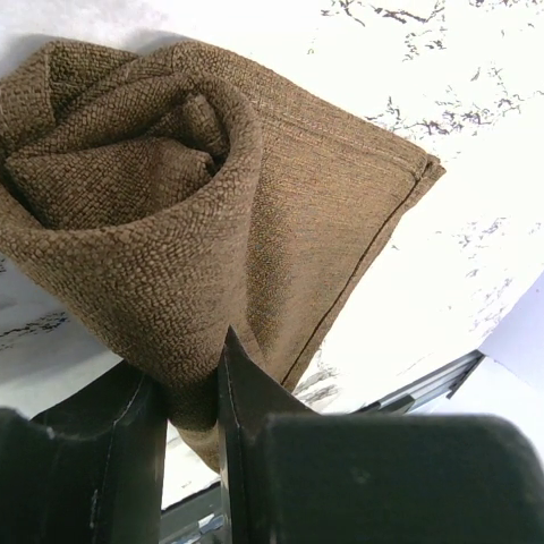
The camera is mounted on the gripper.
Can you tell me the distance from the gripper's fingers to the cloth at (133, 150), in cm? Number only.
7.0
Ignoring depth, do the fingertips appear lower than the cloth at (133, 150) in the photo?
yes
